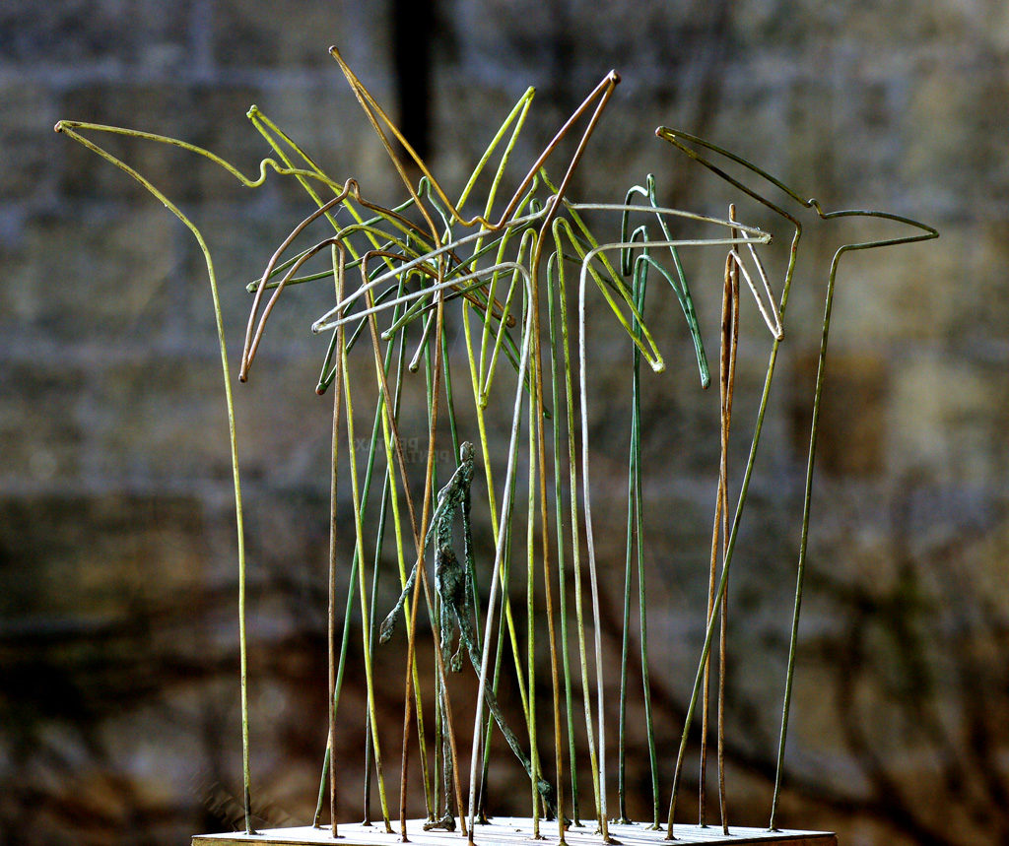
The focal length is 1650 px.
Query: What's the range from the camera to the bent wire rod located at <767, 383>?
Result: 72.9 centimetres
